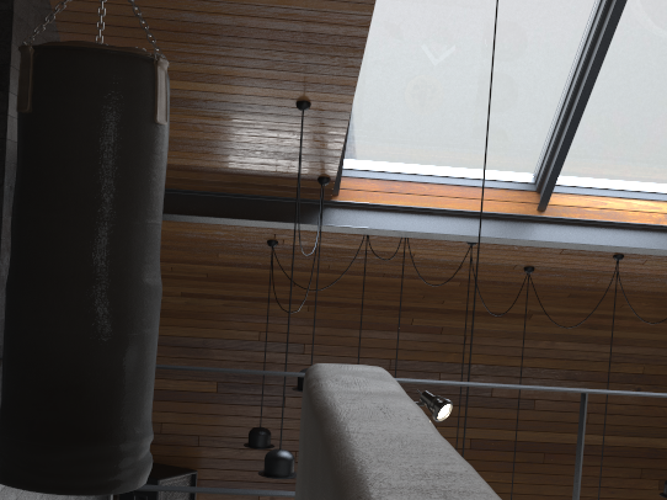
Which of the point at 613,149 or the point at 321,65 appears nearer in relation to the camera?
the point at 321,65

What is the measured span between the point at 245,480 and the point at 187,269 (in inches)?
78.5

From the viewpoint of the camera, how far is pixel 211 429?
882 cm

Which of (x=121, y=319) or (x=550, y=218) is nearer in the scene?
(x=121, y=319)

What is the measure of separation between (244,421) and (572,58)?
422cm

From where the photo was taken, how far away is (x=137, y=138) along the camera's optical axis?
10.2 ft

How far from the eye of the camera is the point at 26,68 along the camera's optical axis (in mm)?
3098

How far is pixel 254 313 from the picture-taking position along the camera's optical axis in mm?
8643

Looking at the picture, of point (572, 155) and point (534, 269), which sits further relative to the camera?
point (534, 269)

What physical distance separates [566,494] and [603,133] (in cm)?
373

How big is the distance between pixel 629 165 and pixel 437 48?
156 cm

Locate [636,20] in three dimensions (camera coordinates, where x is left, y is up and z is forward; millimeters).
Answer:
(-1637, 1237, 5887)

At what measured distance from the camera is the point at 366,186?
22.0ft

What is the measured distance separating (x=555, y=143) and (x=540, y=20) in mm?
858

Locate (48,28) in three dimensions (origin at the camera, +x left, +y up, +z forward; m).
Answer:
(1.22, 0.94, 4.76)

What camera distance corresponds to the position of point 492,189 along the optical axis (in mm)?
6792

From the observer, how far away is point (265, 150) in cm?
603

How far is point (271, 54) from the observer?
200 inches

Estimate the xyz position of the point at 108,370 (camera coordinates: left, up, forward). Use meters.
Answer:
(0.63, -0.34, 3.08)

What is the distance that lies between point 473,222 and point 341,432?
4814mm

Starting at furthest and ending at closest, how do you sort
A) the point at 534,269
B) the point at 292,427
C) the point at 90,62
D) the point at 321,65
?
1. the point at 292,427
2. the point at 534,269
3. the point at 321,65
4. the point at 90,62

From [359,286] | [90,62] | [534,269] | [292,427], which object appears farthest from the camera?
[292,427]

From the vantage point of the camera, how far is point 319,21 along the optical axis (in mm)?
4800
